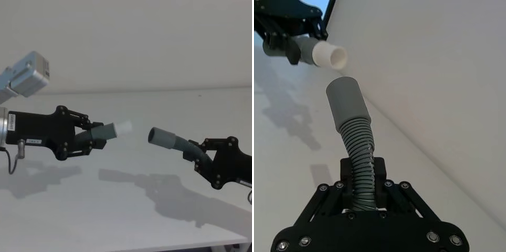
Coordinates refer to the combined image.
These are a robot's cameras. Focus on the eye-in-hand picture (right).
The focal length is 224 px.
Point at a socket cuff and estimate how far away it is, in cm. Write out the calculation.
Location: (347, 102)
Edge pixels: (330, 108), (362, 97)
Size in the image = sqrt((362 - 330)**2 + (108 - 97)**2) = 34 px
Actual size ~ 2.8 cm
Depth = focal length * actual size / size in the image = 224 * 2.8 / 34 = 18.4 cm
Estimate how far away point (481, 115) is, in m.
0.439
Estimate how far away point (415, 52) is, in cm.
52.8
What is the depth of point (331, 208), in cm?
13.4
